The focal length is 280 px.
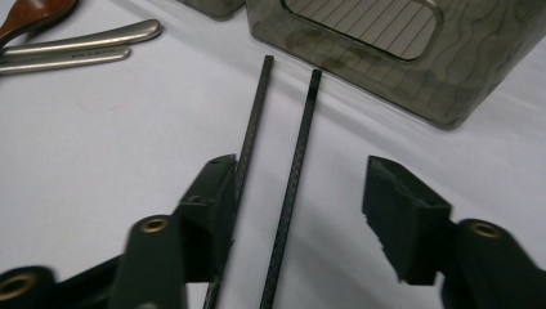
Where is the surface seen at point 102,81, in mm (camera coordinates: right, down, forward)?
(-113, -48, 185)

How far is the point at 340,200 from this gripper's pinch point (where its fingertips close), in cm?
3.5

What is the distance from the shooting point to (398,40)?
18.9 cm

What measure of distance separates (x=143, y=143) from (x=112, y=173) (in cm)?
2.2

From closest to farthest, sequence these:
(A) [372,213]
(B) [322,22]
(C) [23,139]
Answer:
(A) [372,213] < (C) [23,139] < (B) [322,22]

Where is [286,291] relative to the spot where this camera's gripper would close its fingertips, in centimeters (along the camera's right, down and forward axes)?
(-0.3, 5.0, 0.3)

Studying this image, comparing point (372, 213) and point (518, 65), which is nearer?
point (372, 213)

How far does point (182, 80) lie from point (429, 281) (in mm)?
168

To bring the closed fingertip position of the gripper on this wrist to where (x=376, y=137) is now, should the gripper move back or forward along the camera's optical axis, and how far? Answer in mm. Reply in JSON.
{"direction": "forward", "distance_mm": 37}

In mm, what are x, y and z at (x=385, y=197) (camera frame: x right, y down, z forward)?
(35, 13, 86)

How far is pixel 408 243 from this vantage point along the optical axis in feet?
0.238

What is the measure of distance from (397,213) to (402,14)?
18.1 centimetres

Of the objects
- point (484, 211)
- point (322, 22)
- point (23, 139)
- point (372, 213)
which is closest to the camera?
point (372, 213)

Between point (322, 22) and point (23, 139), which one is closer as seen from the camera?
point (23, 139)

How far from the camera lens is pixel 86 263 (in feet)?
0.414

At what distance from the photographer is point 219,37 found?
20.0 centimetres

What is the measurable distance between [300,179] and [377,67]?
73mm

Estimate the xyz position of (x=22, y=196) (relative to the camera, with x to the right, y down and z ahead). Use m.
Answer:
(-0.131, 0.022, 0.145)

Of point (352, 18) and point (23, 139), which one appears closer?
point (23, 139)

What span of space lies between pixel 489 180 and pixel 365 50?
0.289 ft

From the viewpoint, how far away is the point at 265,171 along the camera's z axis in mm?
144

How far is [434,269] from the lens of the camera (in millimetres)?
72

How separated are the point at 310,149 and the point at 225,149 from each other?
1.80 inches

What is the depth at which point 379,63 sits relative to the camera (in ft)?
0.479

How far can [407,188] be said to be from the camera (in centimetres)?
7.6

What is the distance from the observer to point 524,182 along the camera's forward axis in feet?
0.432

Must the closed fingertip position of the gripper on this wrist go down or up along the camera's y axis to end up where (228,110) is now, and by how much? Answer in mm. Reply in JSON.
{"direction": "up", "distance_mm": 33}
